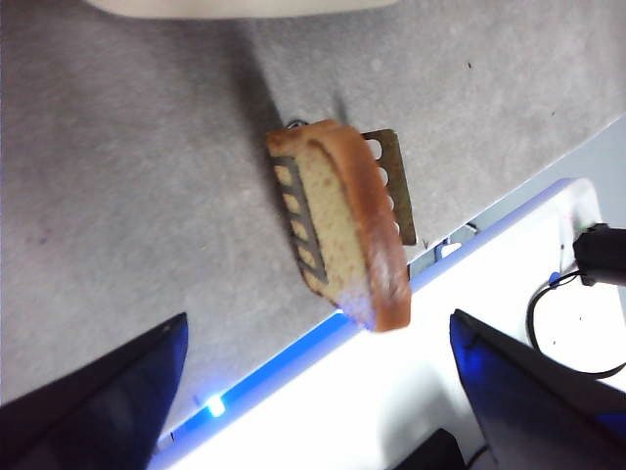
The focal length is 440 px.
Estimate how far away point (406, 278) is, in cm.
21.0
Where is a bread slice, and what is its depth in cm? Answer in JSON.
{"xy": [346, 239], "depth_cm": 21.6}
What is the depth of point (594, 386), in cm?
6.9
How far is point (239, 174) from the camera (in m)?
0.300
